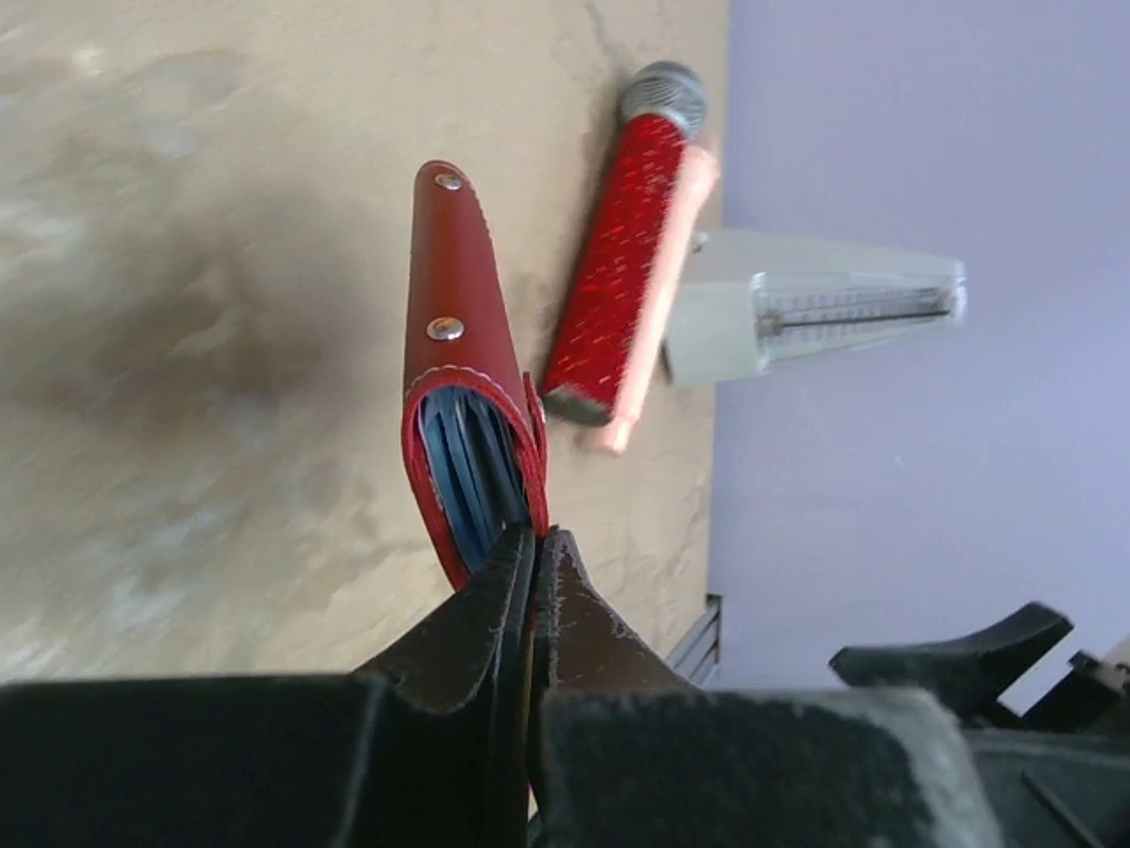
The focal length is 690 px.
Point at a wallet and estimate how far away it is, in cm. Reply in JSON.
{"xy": [472, 428], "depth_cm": 13.3}
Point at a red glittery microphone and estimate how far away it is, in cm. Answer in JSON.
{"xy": [664, 96], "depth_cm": 39.4}
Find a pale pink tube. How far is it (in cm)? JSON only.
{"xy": [700, 163], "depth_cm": 43.8}
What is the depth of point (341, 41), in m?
0.22
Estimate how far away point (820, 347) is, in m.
0.50
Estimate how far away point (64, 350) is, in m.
0.15
